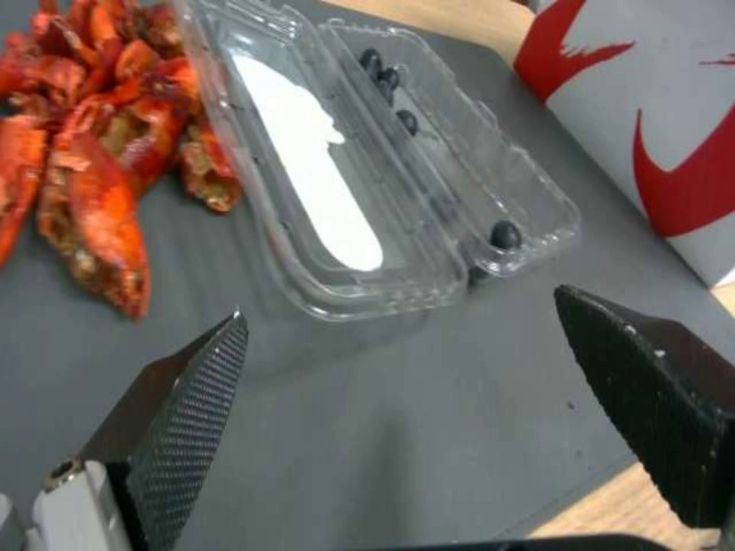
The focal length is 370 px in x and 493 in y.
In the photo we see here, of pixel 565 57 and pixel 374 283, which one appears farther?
pixel 565 57

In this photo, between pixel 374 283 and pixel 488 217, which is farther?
pixel 488 217

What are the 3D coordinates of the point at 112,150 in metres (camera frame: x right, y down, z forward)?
(-0.105, -0.041, 0.154)

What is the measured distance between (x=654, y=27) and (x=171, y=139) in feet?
1.328

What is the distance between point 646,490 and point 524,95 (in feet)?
1.187

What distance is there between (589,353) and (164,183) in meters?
0.170

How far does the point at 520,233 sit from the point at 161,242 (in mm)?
198

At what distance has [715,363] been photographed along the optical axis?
0.250 ft

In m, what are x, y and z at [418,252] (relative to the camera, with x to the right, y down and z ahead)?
(0.027, -0.012, 0.193)

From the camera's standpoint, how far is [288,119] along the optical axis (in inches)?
8.78

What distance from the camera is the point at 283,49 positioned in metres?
0.264

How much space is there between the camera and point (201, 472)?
0.091 m

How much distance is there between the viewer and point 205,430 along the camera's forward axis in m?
0.093

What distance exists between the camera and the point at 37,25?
0.175 meters

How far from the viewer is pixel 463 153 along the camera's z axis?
280mm

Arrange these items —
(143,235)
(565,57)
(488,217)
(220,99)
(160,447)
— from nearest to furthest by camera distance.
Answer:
(160,447) → (143,235) → (220,99) → (488,217) → (565,57)

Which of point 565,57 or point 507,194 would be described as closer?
point 507,194

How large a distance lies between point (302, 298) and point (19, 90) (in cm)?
13.6

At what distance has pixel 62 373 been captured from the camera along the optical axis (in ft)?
0.366

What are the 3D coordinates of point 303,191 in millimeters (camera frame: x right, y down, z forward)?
(-32, -35, 195)

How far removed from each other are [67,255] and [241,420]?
0.073 metres

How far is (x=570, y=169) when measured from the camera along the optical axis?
1.183ft

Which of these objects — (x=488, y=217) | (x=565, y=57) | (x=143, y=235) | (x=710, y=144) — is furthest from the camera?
(x=565, y=57)
